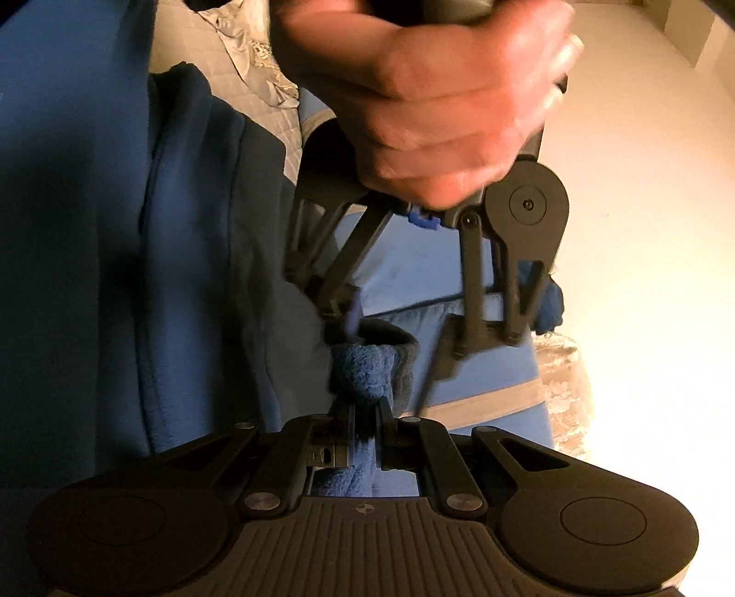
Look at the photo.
(1) Depth to the striped cushion @ (483, 366), please. (in metres)
Solution: Approx. 0.516 m
(2) please estimate depth for the spot at pixel (252, 317)
(in metres)
Solution: Approx. 0.299 m
(3) Work out how far the blue fleece cuff @ (368, 372) is from the camera's viewpoint. (in metres)
Solution: Approx. 0.120 m
